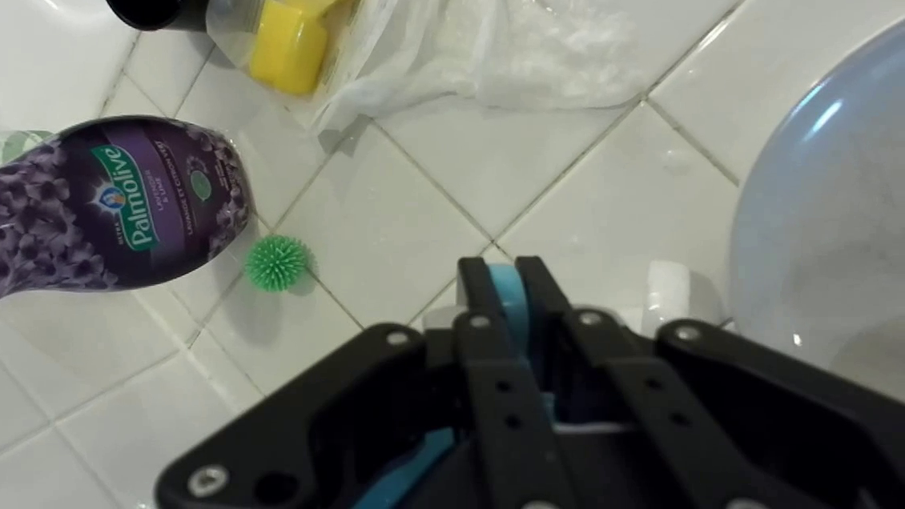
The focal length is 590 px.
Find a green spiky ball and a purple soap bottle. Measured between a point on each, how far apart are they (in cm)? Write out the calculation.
Green spiky ball: at (280, 255), depth ~ 38.2 cm
Purple soap bottle: at (113, 210), depth ~ 31.4 cm
Gap across the image ~ 8.1 cm
Depth gap = 38.2 - 31.4 = 6.8 cm
Distance = sqrt(gap across the image**2 + depth gap**2) = sqrt(8.1**2 + 6.8**2) = 10.6 cm
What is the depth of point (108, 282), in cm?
31.7
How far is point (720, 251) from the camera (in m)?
0.29
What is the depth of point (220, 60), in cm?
39.7
